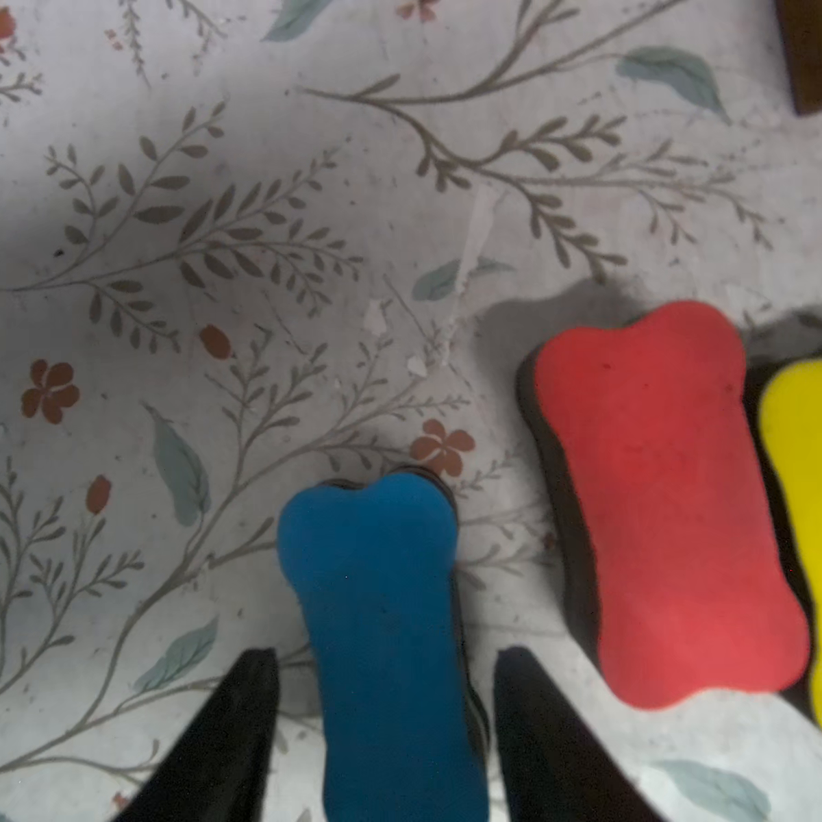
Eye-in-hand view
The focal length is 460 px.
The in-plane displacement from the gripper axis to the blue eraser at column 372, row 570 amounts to 1 millimeter left and 21 millimeters up.
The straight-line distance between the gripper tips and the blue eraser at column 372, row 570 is 21 millimeters.
